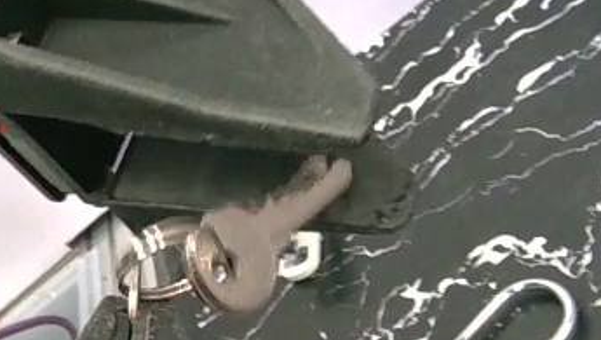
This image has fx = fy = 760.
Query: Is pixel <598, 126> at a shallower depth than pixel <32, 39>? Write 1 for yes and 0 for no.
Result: 0
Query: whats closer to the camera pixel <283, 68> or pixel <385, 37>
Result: pixel <283, 68>
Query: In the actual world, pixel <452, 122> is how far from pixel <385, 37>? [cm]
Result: 13.2
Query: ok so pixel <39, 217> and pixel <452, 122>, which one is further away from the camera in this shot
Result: pixel <39, 217>
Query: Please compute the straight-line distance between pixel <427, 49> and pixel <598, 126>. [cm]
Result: 16.5
